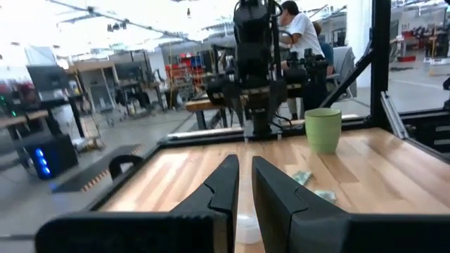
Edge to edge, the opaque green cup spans 8.2 centimeters.
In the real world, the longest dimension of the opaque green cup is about 11.8 centimeters.
